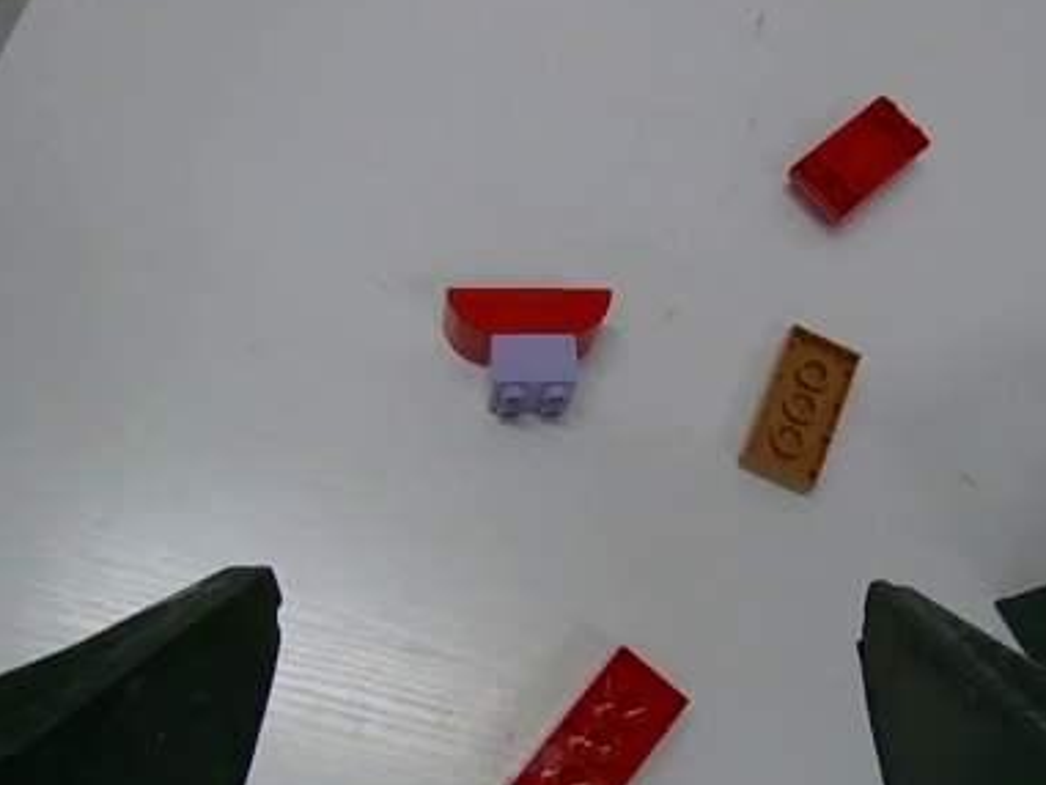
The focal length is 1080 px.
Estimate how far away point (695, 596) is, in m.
0.417
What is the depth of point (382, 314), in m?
0.426
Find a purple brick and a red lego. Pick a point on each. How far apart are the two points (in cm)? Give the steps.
Purple brick: pixel (531, 371), depth ≈ 39.7 cm
Red lego: pixel (586, 764), depth ≈ 37.5 cm
Offset across the image ≈ 14.0 cm
Depth offset = 39.7 - 37.5 = 2.2 cm
Straight-line distance = sqrt(offset across the image^2 + depth offset^2) = sqrt(14.0^2 + 2.2^2) = 14.2 cm
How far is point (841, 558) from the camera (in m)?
0.432
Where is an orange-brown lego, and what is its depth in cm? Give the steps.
Position in the image: (786, 448)
Opposite edges: (767, 398), (834, 422)
Apparent size = sqrt((834 - 767)^2 + (422 - 398)^2) = 71 px
True size ≈ 3.0 cm
Distance = focal length * true size / apparent size = 1080 * 3.0 / 71 = 45.6 cm
